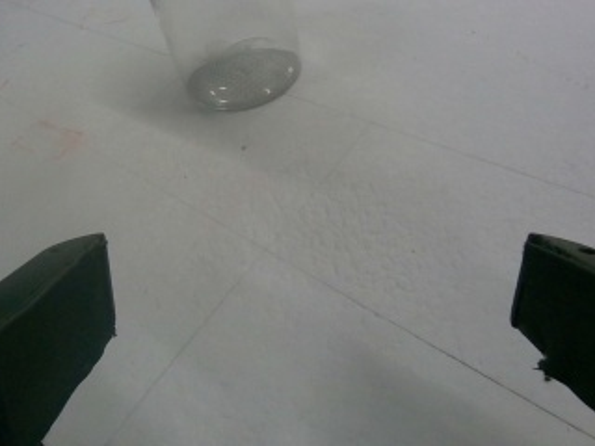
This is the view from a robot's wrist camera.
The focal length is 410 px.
the point at (201, 333) to the point at (584, 331) straight line (centimeters)	13
the point at (201, 333)-the point at (290, 78) closer to camera	point at (201, 333)
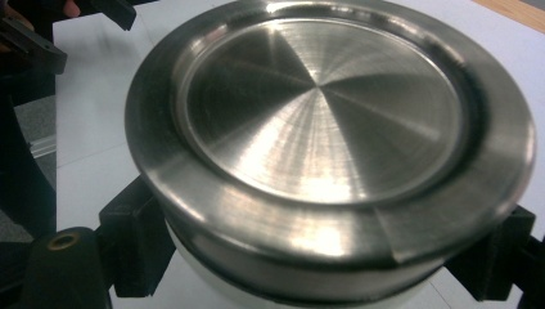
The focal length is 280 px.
the point at (46, 135) to the point at (91, 160) straight line (centimeters)	126
the point at (46, 135)-the point at (176, 17) closer to camera	point at (176, 17)
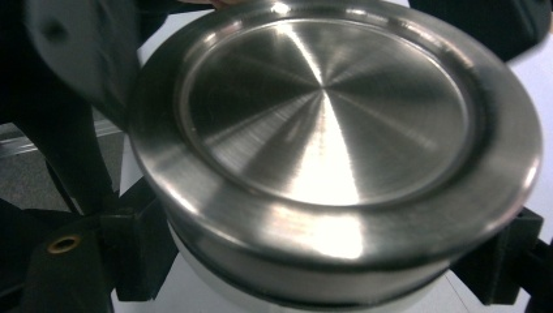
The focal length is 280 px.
the point at (551, 98) to the point at (198, 222) straight line (centimeters)	37
the point at (341, 254)-the point at (204, 292) closer to camera	point at (341, 254)
